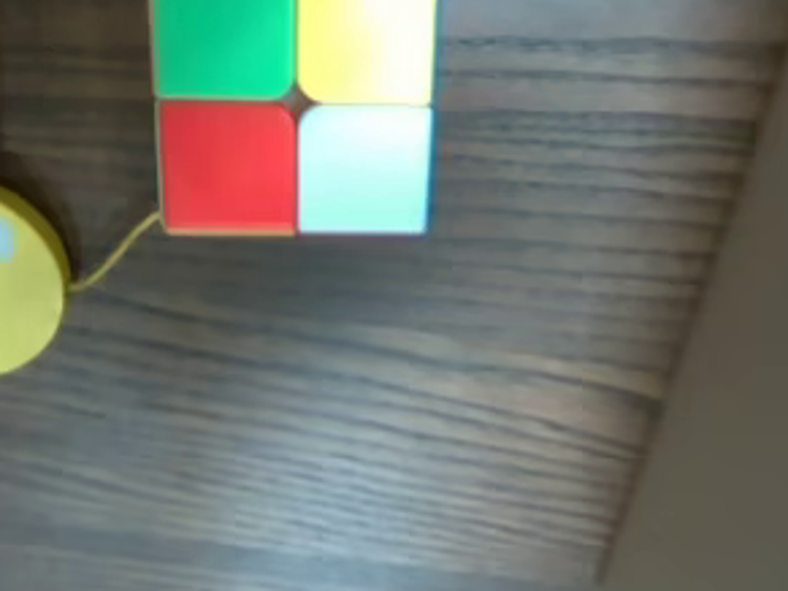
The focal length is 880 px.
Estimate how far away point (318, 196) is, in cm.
16.2
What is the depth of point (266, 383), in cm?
23.0
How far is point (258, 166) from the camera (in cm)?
15.9
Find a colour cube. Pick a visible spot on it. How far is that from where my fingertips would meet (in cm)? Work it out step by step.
Where the fingertips would meet: at (403, 567), depth: about 9.5 cm
Colour cube: at (291, 36), depth: about 15.2 cm
Forward = object depth - fingertip depth = 15.2 - 9.5 = 5.7 cm
Right of the fingertips: about -2.0 cm
Down from the fingertips: about -7.2 cm
Straight-line distance = sqrt(forward^2 + right^2 + down^2) = sqrt(5.7^2 + (-2.0)^2 + (-7.2)^2) = 9.4 cm
